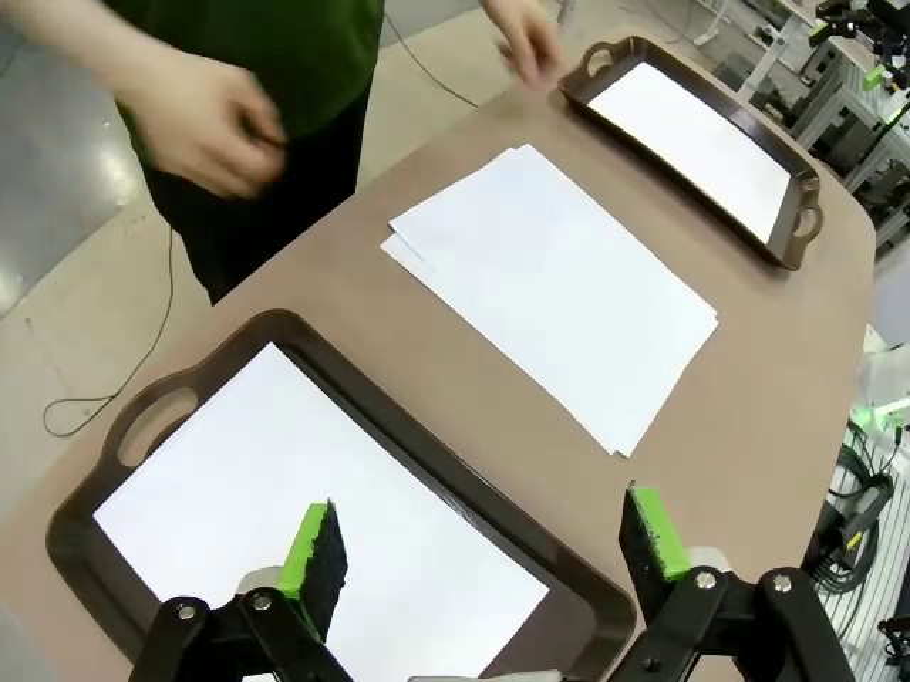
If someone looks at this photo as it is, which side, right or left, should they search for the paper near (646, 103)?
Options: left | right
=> right
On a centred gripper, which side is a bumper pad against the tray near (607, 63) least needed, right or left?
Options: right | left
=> left
